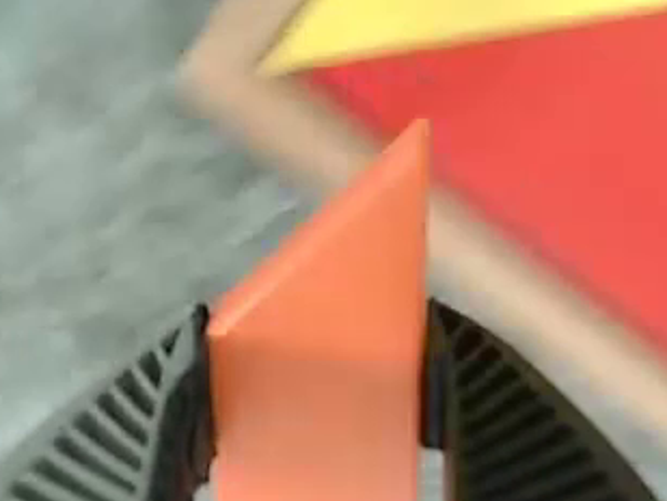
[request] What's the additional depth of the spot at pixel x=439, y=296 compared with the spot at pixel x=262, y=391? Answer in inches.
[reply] 2.2 in
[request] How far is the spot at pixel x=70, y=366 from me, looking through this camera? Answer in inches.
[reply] 7.0 in
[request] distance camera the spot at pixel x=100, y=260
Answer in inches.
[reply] 6.7 in
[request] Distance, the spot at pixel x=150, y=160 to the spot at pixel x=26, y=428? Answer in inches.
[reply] 2.3 in
